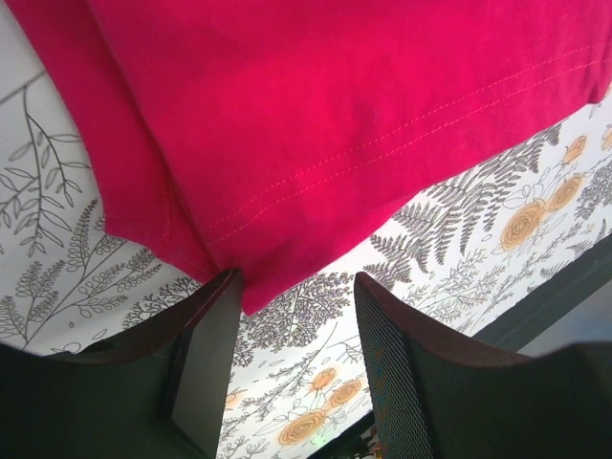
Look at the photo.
Q: In the picture, does the path from the red cloth at 258,133 to the floral cloth at 483,236 go down or up? Format: JSON
A: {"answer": "down"}
Q: Left or right: which lateral move takes the gripper toward the floral cloth at 483,236? Format: JSON
A: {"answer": "right"}
Q: In comparison with the red cloth at 258,133, is the floral cloth at 483,236 positioned left or right in the photo? Format: JSON
A: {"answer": "right"}
Q: So to get the floral cloth at 483,236 to the red cloth at 258,133, are we moving it closer to the camera or farther from the camera? Format: JSON
A: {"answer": "closer"}
